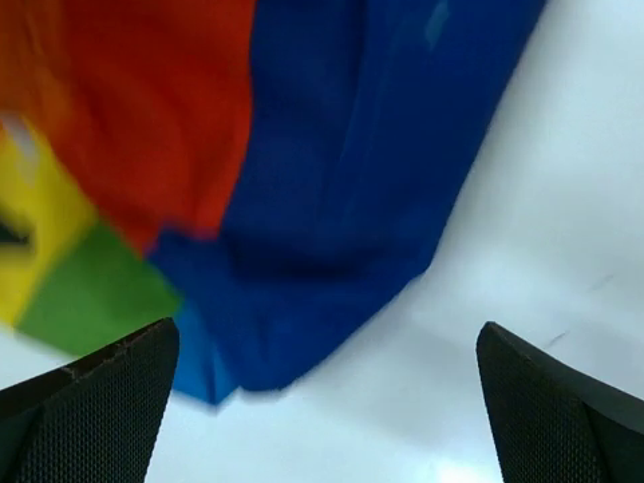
aligned with the blue fabric at [342, 201] within 4 centimeters?
Answer:
Yes.
